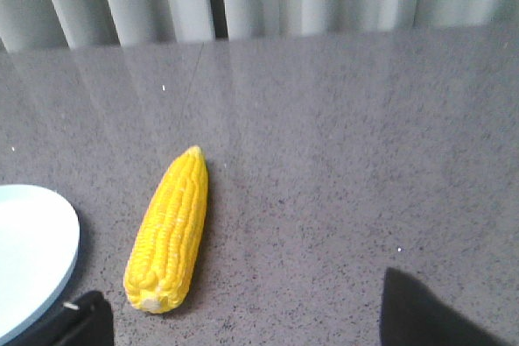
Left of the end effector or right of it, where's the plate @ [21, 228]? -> left
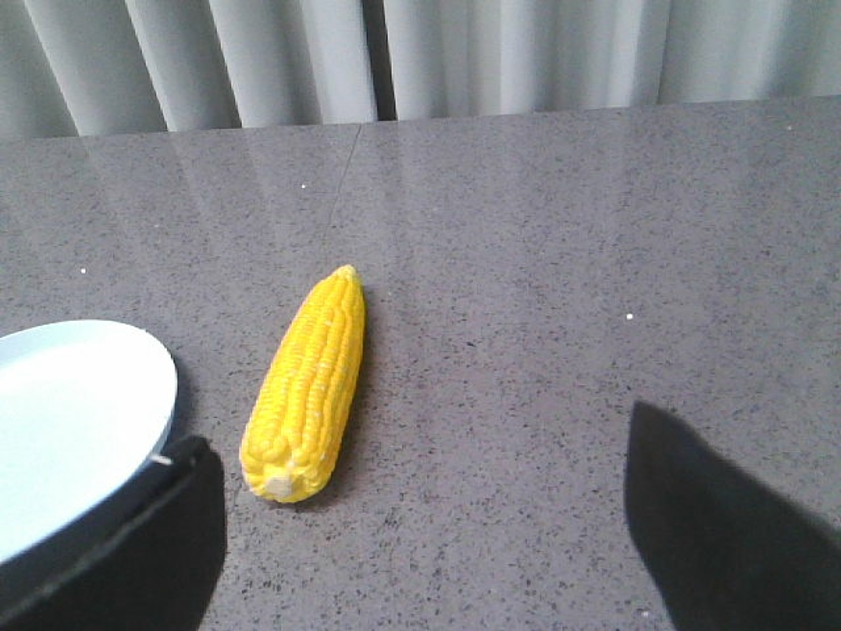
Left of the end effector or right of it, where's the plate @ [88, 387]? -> left
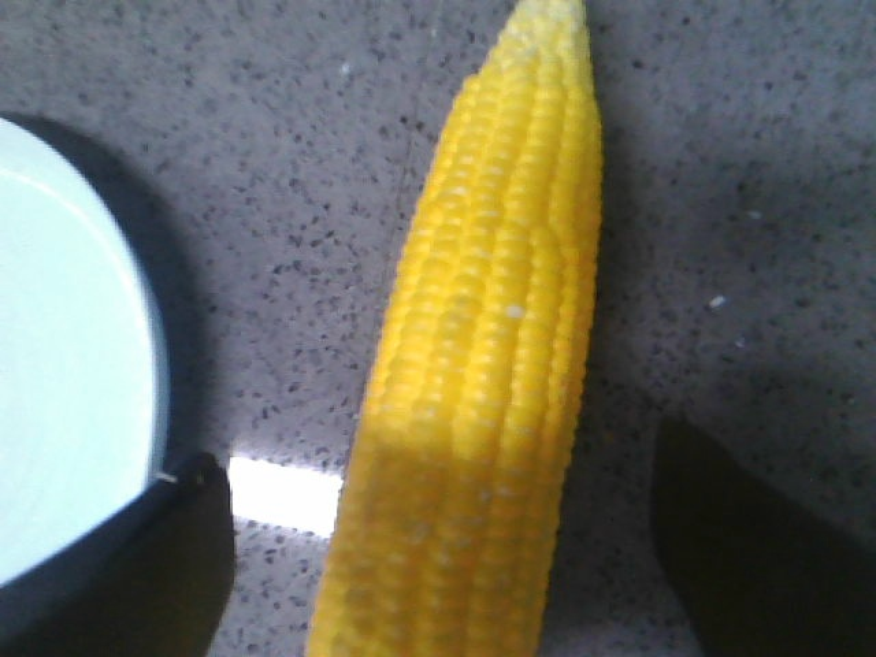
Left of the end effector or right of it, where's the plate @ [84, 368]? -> left
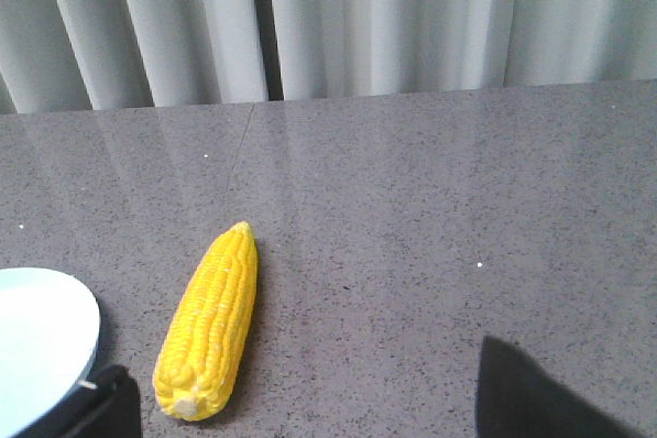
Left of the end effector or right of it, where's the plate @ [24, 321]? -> left
